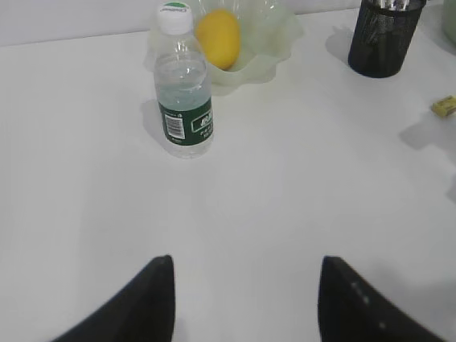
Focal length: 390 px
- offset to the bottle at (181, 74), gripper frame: 61 mm to the left; 31 mm up; 306 mm forward.
